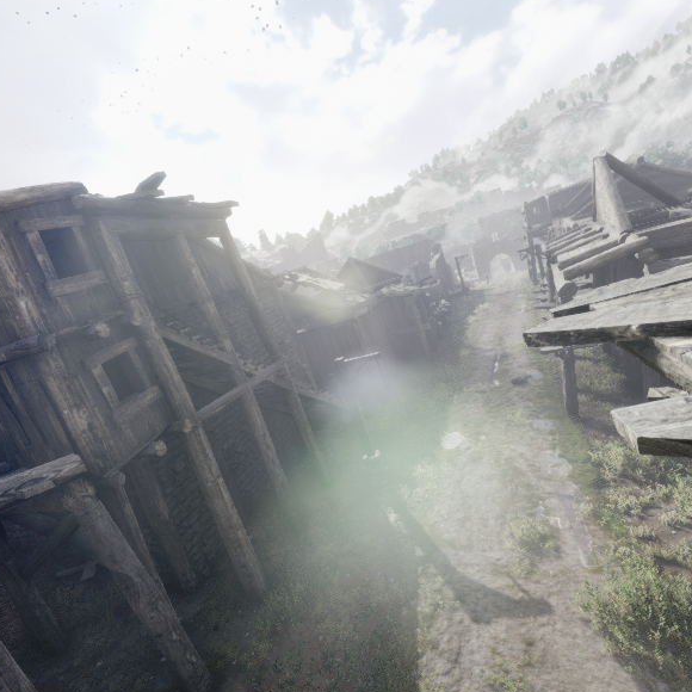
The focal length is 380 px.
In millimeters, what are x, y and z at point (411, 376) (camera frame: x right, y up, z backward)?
(4035, -1863, -23699)

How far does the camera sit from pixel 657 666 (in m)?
6.05

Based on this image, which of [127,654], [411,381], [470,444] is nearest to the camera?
[127,654]

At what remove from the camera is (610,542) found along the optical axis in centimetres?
835

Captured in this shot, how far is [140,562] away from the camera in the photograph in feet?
23.9

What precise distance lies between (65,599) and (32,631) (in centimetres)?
189

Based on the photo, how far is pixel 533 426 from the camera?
45.8 feet

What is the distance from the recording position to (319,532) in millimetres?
11859

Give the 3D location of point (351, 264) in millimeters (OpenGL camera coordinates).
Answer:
(483, 7328, -33892)

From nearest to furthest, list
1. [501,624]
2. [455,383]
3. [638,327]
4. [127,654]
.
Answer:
[638,327], [501,624], [127,654], [455,383]

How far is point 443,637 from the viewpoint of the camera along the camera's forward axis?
7492mm

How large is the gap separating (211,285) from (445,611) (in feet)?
41.2

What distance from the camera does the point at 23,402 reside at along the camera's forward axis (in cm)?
750

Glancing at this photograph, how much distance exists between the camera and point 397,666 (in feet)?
24.0

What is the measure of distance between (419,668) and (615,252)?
12.7 metres

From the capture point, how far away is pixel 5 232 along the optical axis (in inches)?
277

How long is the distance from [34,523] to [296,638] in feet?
21.3

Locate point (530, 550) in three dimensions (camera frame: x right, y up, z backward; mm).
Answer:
(4230, -4684, -8858)

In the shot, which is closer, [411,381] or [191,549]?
[191,549]

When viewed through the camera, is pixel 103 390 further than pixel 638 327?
Yes

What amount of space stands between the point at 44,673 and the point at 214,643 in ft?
13.3

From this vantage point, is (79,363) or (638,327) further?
(79,363)

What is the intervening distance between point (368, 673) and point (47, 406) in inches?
310
